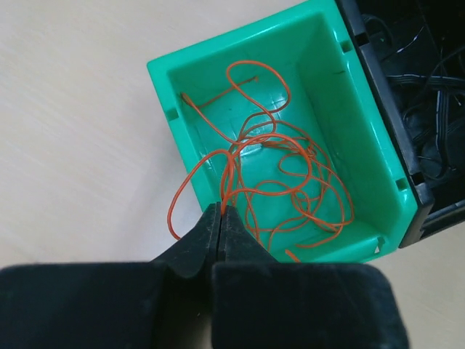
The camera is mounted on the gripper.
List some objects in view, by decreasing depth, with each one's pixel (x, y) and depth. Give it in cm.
black plastic bin: [392, 39], 24.0 cm
black cable: [397, 80], 22.8 cm
black cable: [443, 97], 20.6 cm
green plastic bin: [309, 43], 20.3 cm
black cable: [367, 18], 18.0 cm

